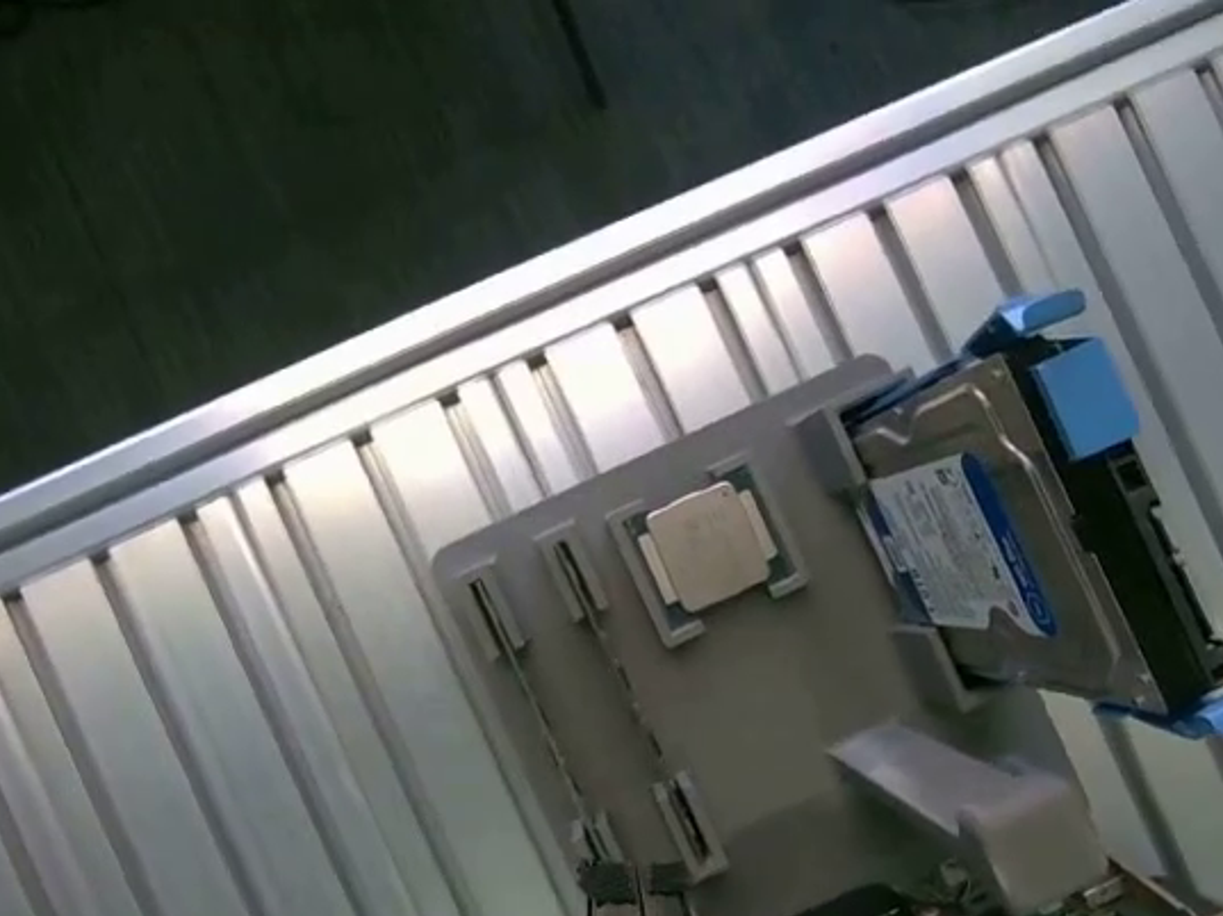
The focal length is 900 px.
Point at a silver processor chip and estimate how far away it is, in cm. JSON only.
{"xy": [711, 550], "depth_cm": 35.5}
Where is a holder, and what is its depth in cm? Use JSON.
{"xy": [547, 684], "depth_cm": 36.5}
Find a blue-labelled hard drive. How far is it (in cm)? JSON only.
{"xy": [1000, 550], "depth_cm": 26.4}
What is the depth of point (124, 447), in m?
0.37
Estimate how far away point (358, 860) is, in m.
0.37
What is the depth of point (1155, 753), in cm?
38.0
